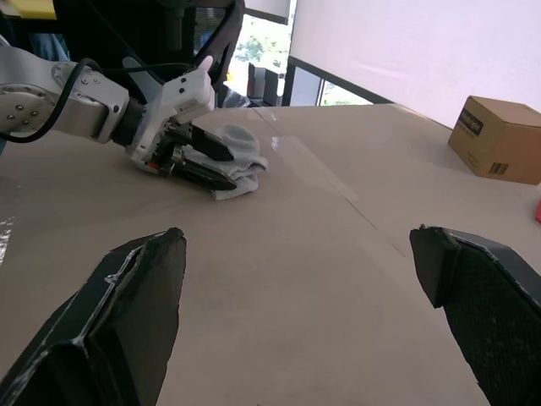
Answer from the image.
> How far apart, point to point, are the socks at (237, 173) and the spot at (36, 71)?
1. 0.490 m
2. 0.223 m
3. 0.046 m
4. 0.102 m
2
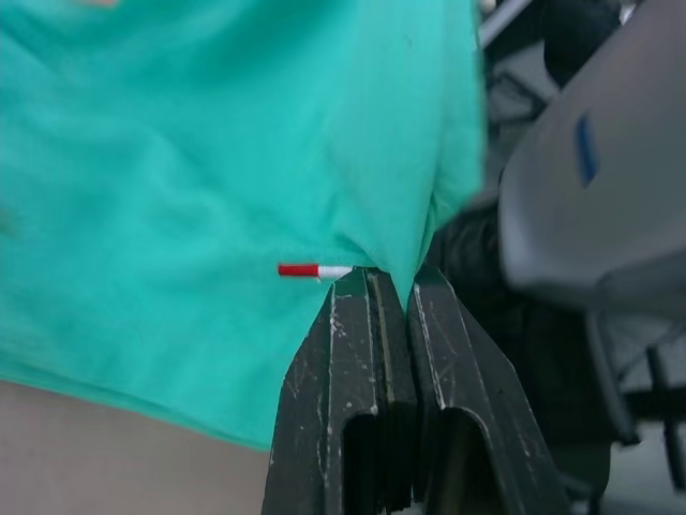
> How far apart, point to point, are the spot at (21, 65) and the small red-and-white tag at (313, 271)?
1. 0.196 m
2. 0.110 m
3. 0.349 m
1
